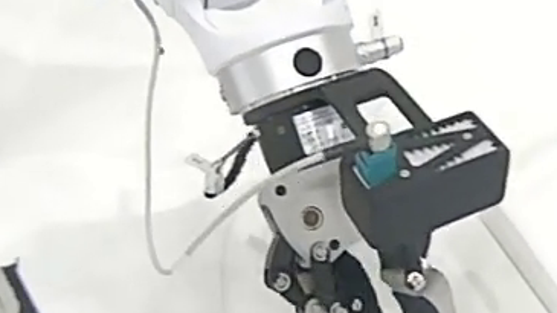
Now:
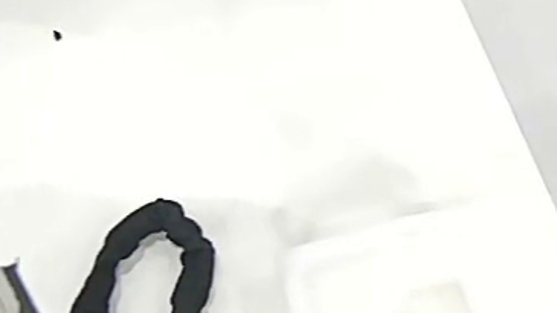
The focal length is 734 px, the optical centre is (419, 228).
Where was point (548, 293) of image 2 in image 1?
out of view
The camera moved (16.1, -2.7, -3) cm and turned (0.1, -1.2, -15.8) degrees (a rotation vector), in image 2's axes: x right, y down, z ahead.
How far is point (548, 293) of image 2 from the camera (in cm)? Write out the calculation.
In image 1: out of view, so can't triangulate
Estimated depth: about 52.6 cm
